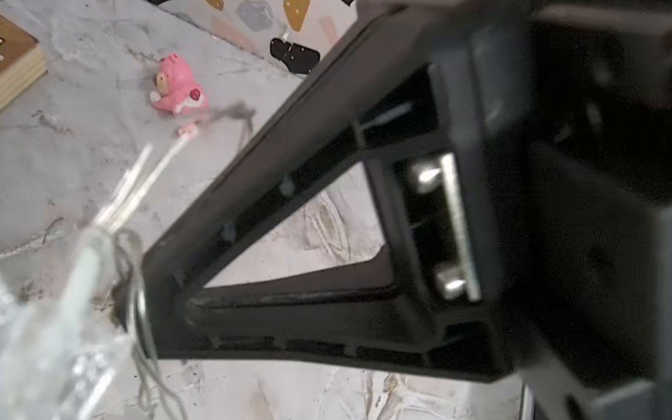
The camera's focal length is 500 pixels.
The pink toy near (176,89) appears at a camera distance of 44 cm.
Looking through the camera, pixel (636,383) is about 7 cm away.
Out of pixel (55,109) and pixel (375,82), the one further from the camera is pixel (55,109).
Between pixel (492,111) and pixel (46,75), the object deeper in the scene is pixel (46,75).
Pixel (104,163) has a depth from the camera of 41 cm.
